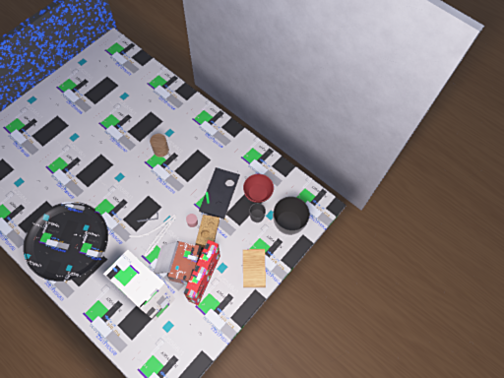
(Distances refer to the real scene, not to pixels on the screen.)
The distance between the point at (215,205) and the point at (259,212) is 0.117 m.
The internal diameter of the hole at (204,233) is 0.022 m.
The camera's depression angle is 66°.
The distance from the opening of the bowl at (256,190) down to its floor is 0.031 m.
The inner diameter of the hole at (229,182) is 0.024 m.
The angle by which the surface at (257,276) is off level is 0°.
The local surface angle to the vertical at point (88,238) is 90°.
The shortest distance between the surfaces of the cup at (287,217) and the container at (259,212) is 0.020 m.
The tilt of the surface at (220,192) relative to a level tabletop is 0°.
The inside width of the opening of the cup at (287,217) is 0.088 m.
